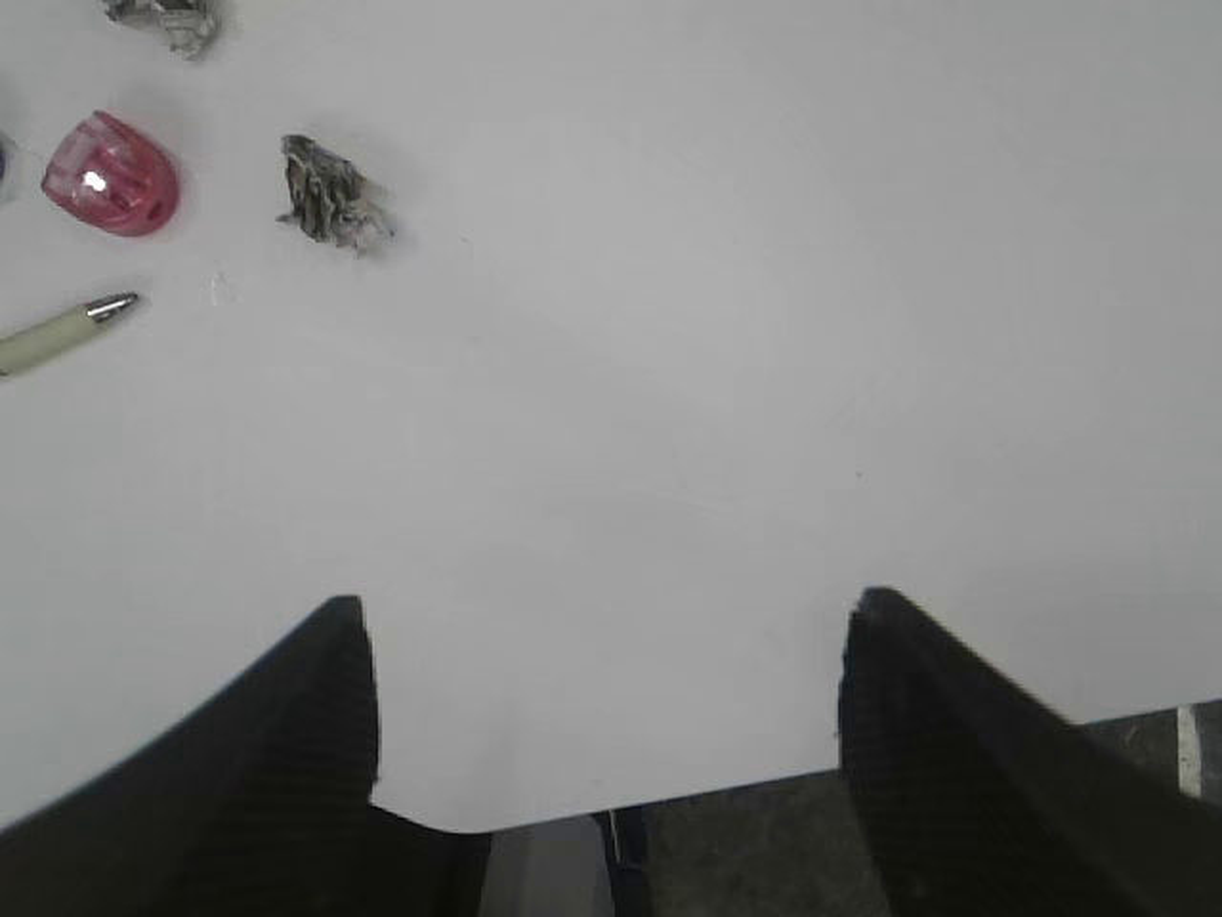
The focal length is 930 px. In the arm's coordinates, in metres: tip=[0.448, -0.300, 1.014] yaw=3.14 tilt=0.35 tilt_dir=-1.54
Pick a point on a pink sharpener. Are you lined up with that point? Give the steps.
Pink sharpener: at (107, 176)
Spot straight below the gripper: (601, 445)
Gap right in the image ≈ -0.174 m
Gap up in the image ≈ 0.097 m
Image right, in the arm's axes = (cos(yaw), sin(yaw)) = (cos(3.14), sin(3.14)) = (-1.000, 0.002)
Image up, in the arm's axes = (-sin(yaw), cos(yaw)) = (-0.002, -1.000)
Move = gap right × image right + gap up × image up = -0.174 × (-1.000, 0.002) + 0.097 × (-0.002, -1.000) = (0.174, -0.097) m
Target = tip + move = (0.448, -0.300) + (0.174, -0.097) = (0.622, -0.397) m
Distance to move = √(0.174² + (-0.097)²) = 0.199 m
Lined up (within 0.02 m)? 0.199 ≥ 0.02, so no
